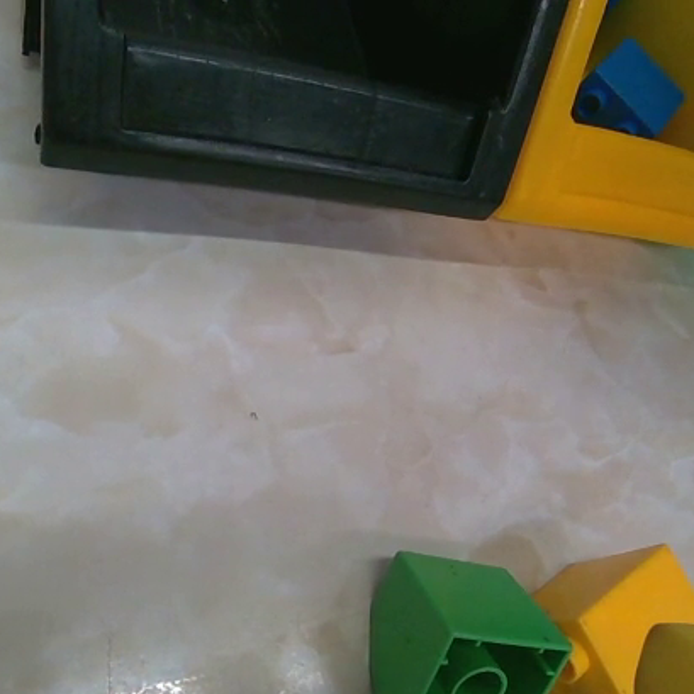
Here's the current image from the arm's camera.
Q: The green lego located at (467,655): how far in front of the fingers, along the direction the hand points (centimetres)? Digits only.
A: 3.5
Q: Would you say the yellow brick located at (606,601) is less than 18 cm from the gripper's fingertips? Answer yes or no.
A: yes
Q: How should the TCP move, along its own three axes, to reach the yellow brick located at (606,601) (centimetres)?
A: right by 6.8, down by 3.2, forward by 4.6
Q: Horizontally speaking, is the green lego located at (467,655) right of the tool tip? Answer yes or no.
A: yes
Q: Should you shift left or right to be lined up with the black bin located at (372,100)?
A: right
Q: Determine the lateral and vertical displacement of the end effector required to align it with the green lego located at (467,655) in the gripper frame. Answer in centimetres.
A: right by 3.4, down by 3.6
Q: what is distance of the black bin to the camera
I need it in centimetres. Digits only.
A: 15.8
